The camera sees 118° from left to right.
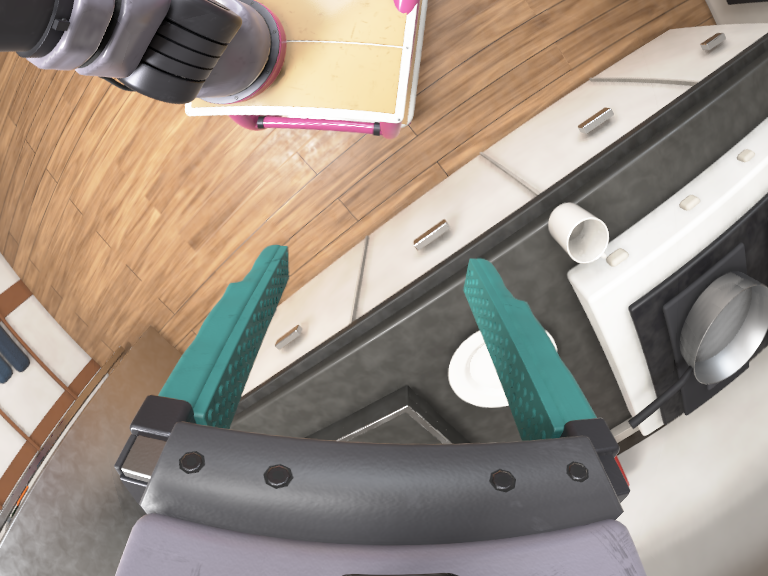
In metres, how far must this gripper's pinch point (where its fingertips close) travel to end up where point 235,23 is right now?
0.360

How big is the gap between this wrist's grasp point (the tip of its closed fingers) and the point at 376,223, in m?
1.535

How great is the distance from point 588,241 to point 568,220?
9.2cm

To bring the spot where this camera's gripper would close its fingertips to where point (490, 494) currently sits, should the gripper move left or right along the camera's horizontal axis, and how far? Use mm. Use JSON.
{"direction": "right", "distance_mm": 20}

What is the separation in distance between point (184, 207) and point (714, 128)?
2.061 metres

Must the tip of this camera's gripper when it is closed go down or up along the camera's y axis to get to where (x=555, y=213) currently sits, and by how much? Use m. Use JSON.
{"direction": "up", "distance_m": 0.140}

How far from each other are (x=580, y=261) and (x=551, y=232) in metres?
0.094

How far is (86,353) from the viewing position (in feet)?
7.131

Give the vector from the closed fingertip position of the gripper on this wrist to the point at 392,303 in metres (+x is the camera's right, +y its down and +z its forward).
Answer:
(0.022, 0.045, 0.694)

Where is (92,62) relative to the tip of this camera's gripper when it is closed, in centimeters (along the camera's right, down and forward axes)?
(-26.6, -19.8, 5.7)

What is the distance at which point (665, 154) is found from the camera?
61.8 centimetres

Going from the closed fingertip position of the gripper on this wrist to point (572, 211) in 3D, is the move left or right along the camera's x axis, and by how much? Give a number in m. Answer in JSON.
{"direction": "right", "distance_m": 0.362}

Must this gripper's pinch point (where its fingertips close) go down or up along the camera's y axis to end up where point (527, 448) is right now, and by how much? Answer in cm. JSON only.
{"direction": "down", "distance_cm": 3.9}

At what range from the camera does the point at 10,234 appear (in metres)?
1.706

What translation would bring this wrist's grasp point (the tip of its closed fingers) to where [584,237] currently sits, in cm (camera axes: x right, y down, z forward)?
(41.8, -9.6, 52.7)

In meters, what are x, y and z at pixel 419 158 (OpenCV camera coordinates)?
(0.152, -0.553, 1.528)

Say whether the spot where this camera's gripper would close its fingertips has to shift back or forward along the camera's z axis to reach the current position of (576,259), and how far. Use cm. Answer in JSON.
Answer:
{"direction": "forward", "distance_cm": 47.3}

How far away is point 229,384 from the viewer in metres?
0.090

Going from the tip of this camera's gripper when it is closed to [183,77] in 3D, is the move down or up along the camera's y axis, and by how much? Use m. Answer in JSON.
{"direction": "up", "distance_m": 0.226}

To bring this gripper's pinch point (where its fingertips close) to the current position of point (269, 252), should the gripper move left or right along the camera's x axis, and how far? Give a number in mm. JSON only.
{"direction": "left", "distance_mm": 46}
